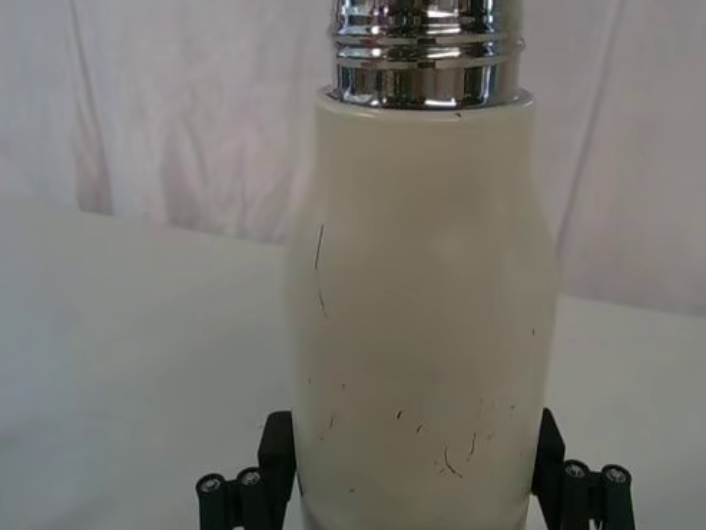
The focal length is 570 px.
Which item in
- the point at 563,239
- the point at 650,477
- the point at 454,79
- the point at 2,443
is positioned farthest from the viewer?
the point at 563,239

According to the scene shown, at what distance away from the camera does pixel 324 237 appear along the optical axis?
4.82 inches

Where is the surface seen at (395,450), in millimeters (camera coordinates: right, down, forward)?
(10, 44, 135)

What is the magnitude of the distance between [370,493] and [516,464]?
0.038 metres

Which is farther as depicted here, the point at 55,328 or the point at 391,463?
the point at 55,328

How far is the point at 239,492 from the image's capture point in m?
0.152

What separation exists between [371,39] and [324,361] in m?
0.072

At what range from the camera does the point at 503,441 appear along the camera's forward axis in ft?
0.456

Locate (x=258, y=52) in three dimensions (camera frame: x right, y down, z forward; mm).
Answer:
(-90, -204, 538)

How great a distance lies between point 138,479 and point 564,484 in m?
0.224

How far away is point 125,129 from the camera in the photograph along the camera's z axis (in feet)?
2.111

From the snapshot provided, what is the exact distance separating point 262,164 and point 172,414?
31.7cm

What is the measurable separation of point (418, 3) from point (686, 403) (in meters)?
0.320

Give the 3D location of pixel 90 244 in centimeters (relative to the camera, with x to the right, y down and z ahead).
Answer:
(-25.2, -2.1, 55.8)

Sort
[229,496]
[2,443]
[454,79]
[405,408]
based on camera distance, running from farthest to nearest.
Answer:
[2,443] > [229,496] > [405,408] > [454,79]

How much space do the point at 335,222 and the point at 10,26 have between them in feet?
2.320

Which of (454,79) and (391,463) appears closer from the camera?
(454,79)

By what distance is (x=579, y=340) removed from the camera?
39.2cm

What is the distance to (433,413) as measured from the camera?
0.425 ft

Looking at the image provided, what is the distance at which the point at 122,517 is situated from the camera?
0.272 metres

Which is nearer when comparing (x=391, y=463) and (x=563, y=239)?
(x=391, y=463)

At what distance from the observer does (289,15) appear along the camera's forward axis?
0.510 meters

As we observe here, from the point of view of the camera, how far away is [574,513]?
14.1 cm
